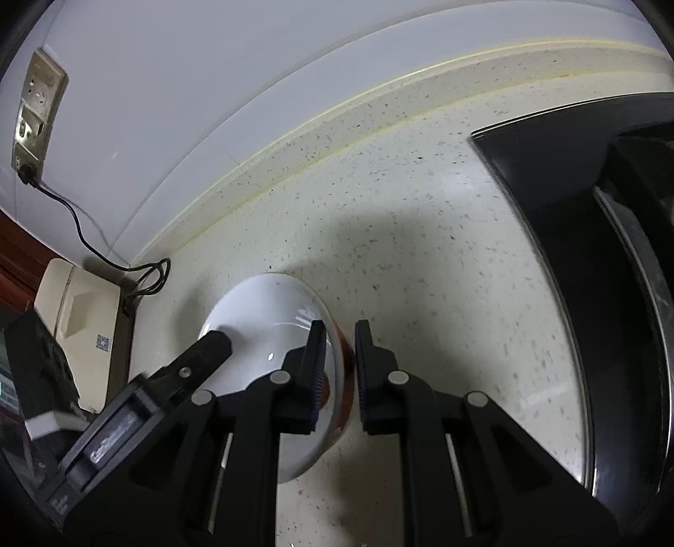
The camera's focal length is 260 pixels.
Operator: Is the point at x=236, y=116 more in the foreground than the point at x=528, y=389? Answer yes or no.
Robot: no
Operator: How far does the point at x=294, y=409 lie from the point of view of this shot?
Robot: I'd say 0.067 m.
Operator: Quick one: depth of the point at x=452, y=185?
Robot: The depth is 0.165 m.
